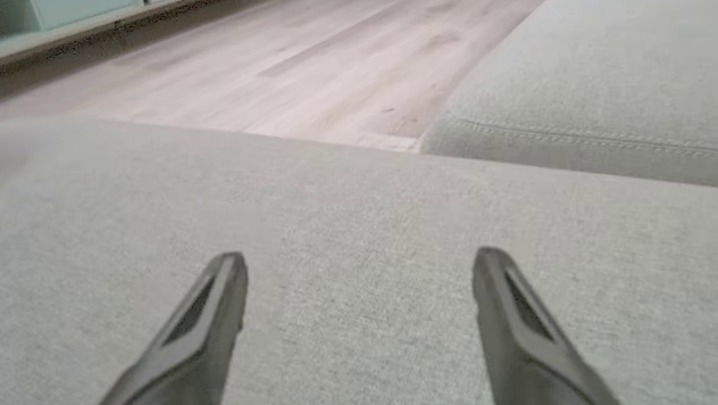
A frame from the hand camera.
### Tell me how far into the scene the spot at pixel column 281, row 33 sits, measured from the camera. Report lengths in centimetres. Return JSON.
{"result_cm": 235.2}

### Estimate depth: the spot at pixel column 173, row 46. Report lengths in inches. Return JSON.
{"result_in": 93.2}

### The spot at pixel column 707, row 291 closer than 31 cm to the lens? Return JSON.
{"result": true}

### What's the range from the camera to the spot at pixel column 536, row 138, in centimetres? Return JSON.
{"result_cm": 47.5}

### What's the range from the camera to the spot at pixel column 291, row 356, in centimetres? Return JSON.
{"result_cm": 19.7}

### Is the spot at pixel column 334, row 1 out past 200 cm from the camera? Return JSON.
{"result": true}

